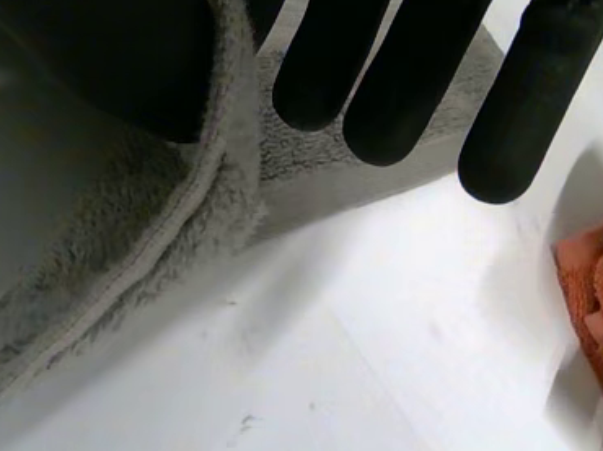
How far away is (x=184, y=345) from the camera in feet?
0.584

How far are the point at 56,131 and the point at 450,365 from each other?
16.6 centimetres

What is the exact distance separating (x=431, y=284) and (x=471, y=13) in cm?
15.3

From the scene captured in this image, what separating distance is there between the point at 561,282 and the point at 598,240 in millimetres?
31

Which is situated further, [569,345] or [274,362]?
[569,345]

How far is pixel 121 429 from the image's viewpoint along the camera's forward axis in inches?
6.23

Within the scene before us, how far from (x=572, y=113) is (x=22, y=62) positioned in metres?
0.385

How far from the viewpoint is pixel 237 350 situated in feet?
0.620

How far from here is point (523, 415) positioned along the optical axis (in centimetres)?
26.9

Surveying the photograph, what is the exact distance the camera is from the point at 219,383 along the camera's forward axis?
0.180m

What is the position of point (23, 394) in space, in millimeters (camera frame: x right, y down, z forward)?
(-63, 38, 147)

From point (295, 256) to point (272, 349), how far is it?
3.5 cm

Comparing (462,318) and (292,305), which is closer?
(292,305)

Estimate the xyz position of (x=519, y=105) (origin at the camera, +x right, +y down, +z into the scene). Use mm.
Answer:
(40, -22, 118)

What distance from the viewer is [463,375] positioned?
0.253 m

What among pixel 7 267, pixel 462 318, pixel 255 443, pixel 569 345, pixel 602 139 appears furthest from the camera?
pixel 602 139

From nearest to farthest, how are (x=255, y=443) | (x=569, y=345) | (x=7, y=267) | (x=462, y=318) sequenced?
(x=7, y=267)
(x=255, y=443)
(x=462, y=318)
(x=569, y=345)

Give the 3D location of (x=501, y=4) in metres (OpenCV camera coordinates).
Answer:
(0.141, -0.157, 0.445)

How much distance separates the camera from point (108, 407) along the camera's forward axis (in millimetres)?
158

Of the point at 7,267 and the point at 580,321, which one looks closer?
the point at 7,267

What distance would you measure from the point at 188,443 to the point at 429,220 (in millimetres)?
150

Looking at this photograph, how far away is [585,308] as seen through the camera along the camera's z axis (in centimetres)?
32.0

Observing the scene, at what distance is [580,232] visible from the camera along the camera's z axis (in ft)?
1.225
